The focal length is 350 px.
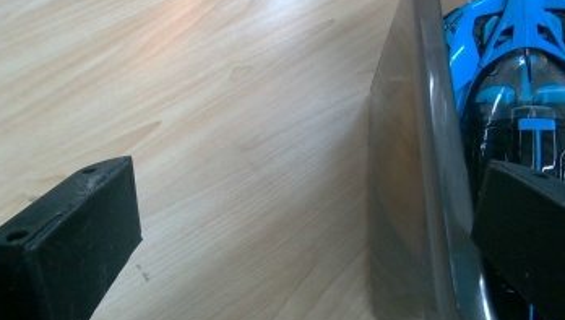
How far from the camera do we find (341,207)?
0.236m

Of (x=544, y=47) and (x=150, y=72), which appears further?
(x=150, y=72)

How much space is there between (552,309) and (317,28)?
0.913ft

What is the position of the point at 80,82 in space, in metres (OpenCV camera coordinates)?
(-0.155, -0.060, 0.264)

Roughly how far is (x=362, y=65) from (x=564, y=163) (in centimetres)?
18.8

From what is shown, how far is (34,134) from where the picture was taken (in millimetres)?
242

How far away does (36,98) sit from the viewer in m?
0.255

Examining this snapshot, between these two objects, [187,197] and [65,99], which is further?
[65,99]

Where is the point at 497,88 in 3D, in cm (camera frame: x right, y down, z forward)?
(8.3, -2.8, 13.9)

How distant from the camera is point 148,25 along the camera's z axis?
29.5 cm

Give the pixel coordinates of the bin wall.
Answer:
(416,168)

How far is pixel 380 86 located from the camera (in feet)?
0.891

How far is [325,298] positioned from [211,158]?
11.7 cm

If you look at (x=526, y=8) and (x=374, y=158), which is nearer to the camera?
(x=526, y=8)

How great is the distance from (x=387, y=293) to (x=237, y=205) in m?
0.107

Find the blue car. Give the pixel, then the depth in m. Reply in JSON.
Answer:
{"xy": [534, 88], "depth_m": 0.134}

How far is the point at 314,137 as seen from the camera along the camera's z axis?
25.9cm

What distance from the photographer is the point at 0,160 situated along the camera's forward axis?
0.232 metres

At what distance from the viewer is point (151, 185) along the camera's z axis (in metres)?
0.232
